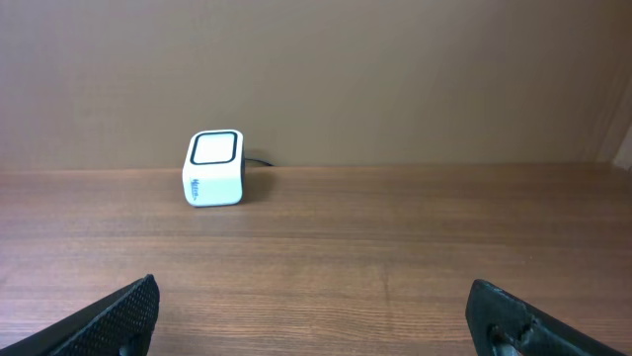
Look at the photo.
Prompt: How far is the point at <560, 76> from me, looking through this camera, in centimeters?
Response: Around 54.5 cm.

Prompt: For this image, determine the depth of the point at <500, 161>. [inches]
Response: Estimated at 24.4 in.

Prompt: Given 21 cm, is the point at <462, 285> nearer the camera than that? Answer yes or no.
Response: No

